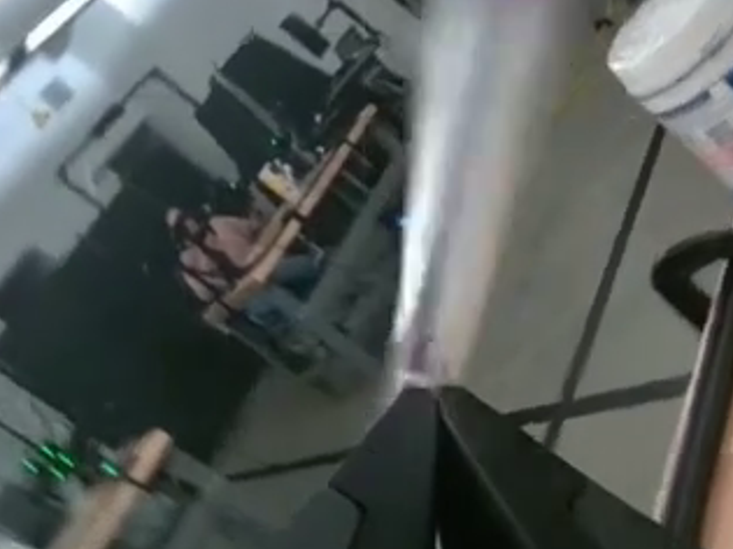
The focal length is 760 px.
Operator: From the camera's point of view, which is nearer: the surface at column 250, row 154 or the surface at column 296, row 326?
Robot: The surface at column 296, row 326.
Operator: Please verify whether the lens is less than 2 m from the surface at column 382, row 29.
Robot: No.
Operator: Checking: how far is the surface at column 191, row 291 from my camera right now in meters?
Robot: 3.96 m.
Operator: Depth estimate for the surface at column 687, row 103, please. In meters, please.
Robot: 0.55 m.
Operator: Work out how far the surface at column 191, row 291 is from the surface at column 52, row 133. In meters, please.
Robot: 1.13 m.
